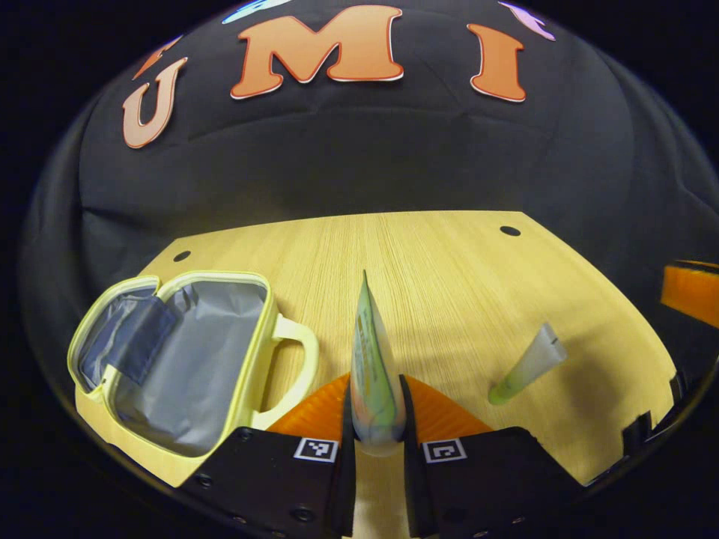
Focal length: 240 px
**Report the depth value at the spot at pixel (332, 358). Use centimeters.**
27.0cm

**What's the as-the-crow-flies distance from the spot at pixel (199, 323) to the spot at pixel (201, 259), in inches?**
10.3in

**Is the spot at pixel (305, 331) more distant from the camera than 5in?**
yes

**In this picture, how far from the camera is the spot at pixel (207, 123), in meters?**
0.393m

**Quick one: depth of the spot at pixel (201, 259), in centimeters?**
50.9cm

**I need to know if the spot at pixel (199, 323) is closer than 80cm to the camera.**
yes

